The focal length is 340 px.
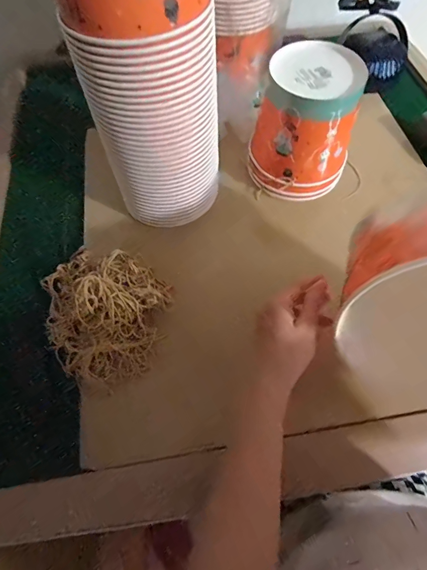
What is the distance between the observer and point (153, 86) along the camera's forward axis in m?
0.410

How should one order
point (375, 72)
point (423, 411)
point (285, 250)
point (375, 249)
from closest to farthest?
1. point (375, 249)
2. point (423, 411)
3. point (285, 250)
4. point (375, 72)

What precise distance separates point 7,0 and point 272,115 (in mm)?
728

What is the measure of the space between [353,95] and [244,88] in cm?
26.4

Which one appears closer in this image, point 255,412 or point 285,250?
point 255,412

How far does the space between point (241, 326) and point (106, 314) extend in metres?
0.192

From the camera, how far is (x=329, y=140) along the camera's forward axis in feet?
1.561

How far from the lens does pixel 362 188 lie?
58.4cm

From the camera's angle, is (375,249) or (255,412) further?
(255,412)

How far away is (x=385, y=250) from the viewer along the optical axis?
368mm

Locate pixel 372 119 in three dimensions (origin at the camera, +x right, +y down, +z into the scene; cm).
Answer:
(30.8, -32.1, 65.7)

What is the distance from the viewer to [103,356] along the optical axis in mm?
423

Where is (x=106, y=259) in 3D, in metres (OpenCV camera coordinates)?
(-0.149, -0.035, 0.472)

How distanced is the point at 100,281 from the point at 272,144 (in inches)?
12.60

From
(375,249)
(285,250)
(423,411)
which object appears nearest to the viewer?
(375,249)

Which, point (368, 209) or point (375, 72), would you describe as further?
point (375, 72)

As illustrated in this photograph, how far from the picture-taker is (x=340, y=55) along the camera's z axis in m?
0.475

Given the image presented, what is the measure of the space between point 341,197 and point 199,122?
0.274m

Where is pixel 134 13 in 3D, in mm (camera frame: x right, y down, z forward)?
(-68, -235, 293)

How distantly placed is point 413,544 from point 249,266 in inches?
14.90

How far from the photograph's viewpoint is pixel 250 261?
1.791 ft

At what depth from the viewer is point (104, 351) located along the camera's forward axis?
1.391 ft

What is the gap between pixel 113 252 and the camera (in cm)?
47.3
